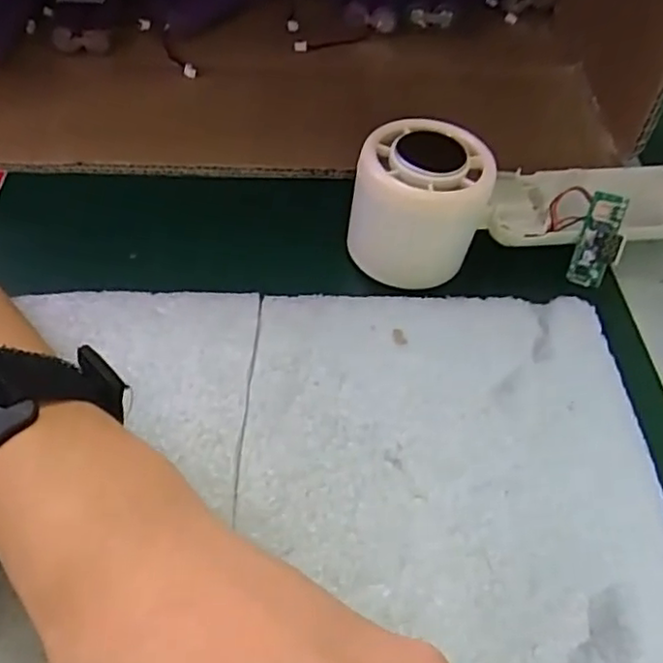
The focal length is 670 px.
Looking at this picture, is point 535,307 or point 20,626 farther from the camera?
point 535,307

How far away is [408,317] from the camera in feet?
0.919

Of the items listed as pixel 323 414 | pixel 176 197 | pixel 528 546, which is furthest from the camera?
pixel 176 197

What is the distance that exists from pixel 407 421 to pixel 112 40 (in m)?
0.312

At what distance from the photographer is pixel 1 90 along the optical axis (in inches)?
15.13

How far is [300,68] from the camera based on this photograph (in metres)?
0.424

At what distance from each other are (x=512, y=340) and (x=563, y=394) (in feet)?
0.097

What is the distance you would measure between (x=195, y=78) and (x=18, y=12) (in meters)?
0.140

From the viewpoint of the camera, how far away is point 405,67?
431 millimetres

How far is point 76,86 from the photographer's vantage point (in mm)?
389

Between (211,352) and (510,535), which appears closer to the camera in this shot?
(510,535)

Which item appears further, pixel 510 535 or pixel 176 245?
pixel 176 245

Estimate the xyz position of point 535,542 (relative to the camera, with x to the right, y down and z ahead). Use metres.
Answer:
(0.066, 0.069, 0.223)

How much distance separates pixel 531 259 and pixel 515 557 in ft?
0.452

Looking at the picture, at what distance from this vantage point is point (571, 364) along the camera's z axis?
0.883 feet

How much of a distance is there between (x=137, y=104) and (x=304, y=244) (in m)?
0.135

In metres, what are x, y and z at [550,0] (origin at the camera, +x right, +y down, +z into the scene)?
(0.147, -0.223, 0.455)

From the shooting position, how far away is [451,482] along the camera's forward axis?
0.235m

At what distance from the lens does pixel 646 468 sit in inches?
9.48

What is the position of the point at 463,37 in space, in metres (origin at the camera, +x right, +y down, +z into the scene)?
(0.086, -0.194, 0.443)

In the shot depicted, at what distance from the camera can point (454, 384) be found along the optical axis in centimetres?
25.9

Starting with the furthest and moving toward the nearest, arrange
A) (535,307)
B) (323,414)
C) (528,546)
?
(535,307) > (323,414) > (528,546)

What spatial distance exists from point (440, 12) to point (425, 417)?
0.953ft
